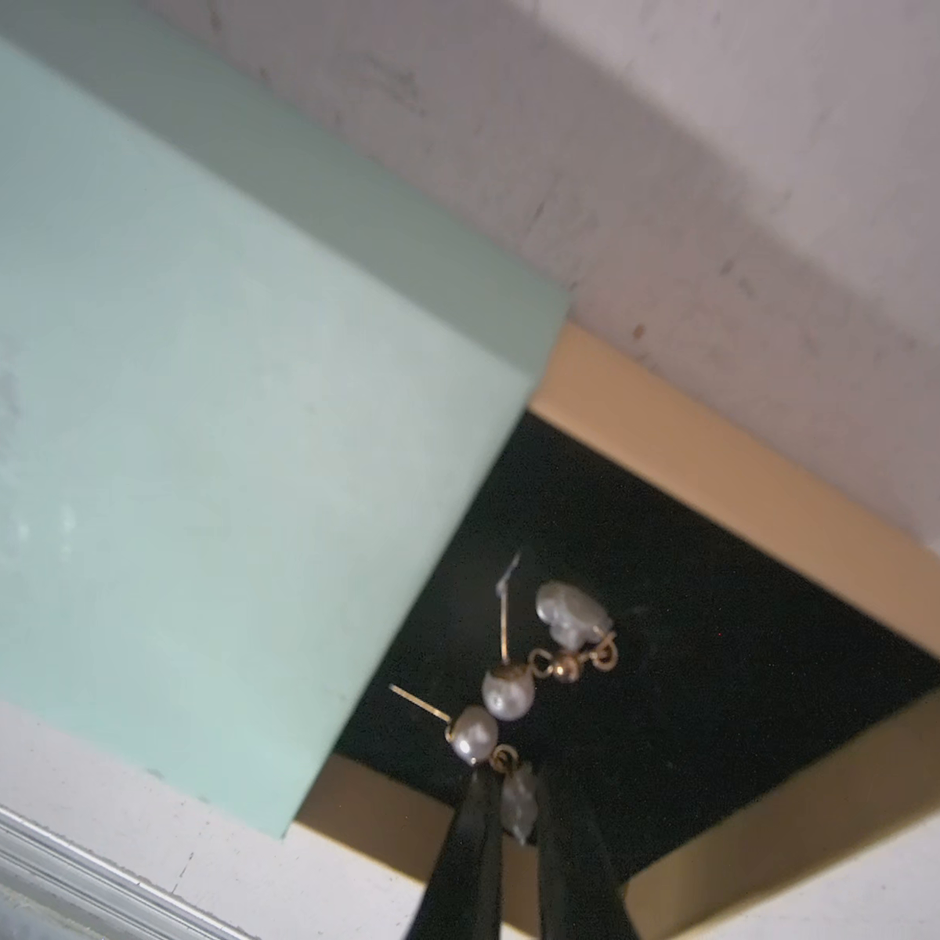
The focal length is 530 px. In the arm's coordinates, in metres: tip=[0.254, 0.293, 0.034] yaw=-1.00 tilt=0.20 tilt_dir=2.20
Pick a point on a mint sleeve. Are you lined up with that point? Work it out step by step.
Mint sleeve: pixel (62, 407)
Going straight down, the gripper lands at: (502, 726)
Error right in the image ≈ -0.049 m
Error up in the image ≈ 0.068 m
Image right, in the arm's axes = (cos(yaw), sin(yaw)) = (cos(-1.00), sin(-1.00)) = (0.540, -0.841)
Image up, in the arm's axes = (-sin(yaw), cos(yaw)) = (0.841, 0.540)
Move = error right × image right + error up × image up = -0.049 × (0.540, -0.841) + 0.068 × (0.841, 0.540) = (0.031, 0.078) m
Target = tip + move = (0.254, 0.293) + (0.031, 0.078) = (0.285, 0.371) m
Length of the move = √(0.031² + 0.078²) = 0.084 m
Lined up (within 0.02 m)? 0.084 ≥ 0.02, so no
